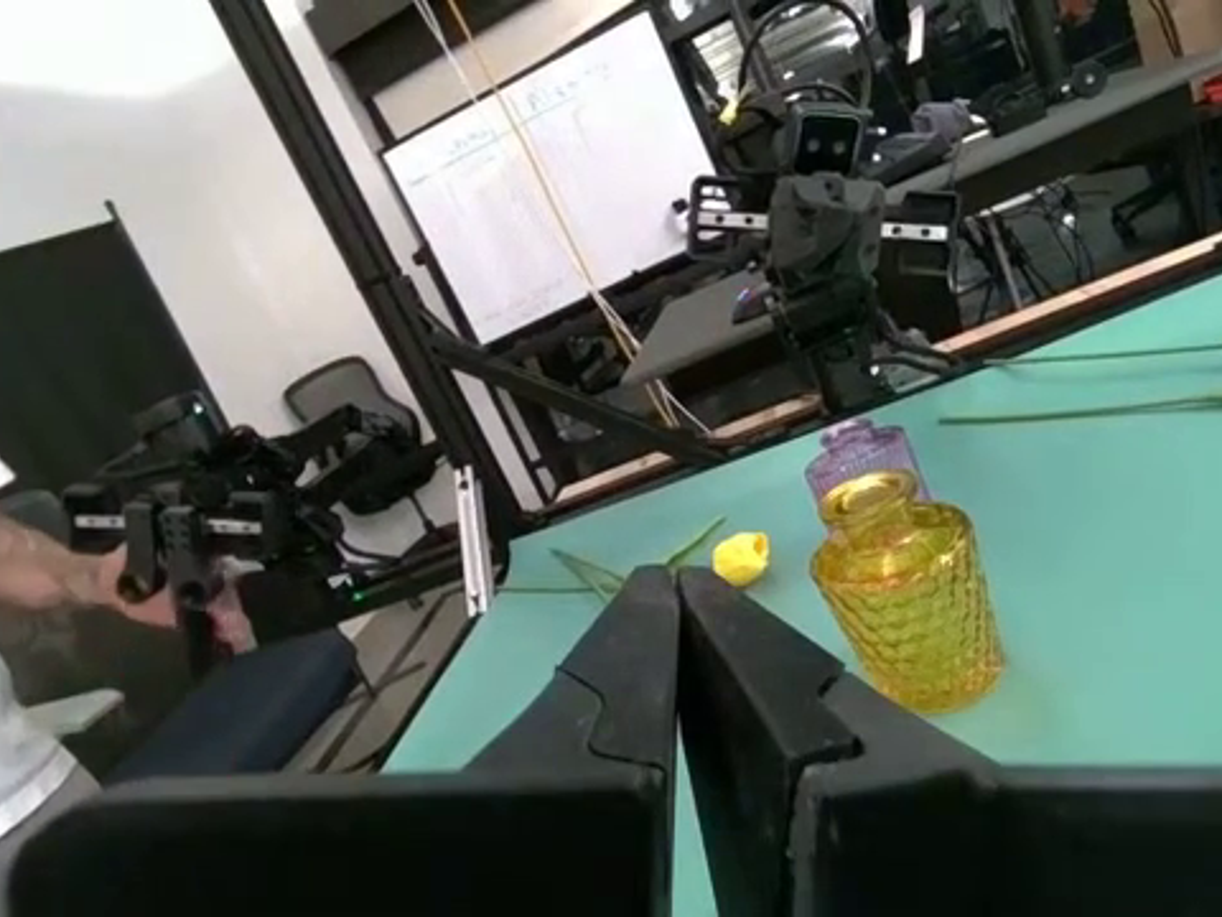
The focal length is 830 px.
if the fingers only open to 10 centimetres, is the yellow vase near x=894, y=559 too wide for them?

no

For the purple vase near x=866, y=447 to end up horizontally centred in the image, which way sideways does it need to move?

left

